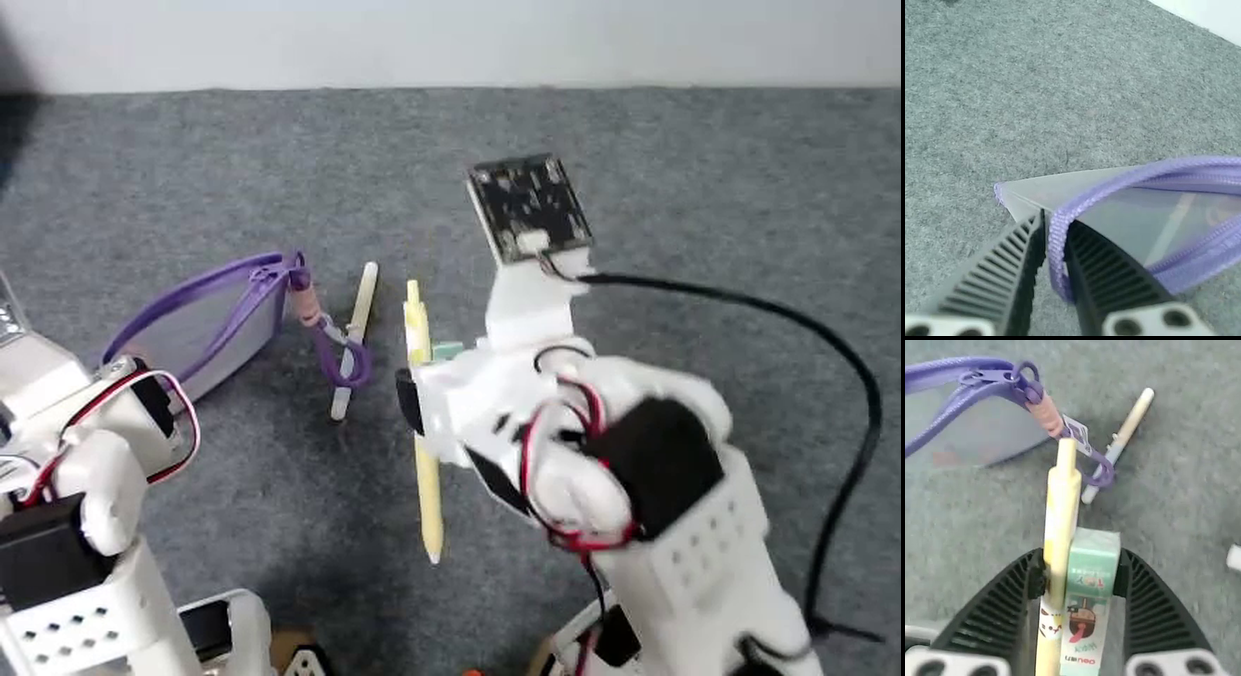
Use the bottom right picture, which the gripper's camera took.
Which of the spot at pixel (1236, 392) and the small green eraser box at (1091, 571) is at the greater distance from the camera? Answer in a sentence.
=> I'd go with the spot at pixel (1236, 392).
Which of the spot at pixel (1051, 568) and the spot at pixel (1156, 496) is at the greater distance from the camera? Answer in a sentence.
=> I'd go with the spot at pixel (1156, 496).
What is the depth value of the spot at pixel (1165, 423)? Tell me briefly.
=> Somewhere near 33.0 cm.
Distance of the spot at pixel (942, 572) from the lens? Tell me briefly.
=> Estimated at 36.9 cm.
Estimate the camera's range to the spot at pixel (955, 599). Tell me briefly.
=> 35.5 cm or so.
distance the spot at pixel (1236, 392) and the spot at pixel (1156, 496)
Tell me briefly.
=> Looks like 13.7 cm.
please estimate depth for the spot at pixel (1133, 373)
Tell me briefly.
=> Close to 35.4 cm.
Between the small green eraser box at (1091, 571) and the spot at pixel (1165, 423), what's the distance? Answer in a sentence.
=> It comes to 25.4 cm.
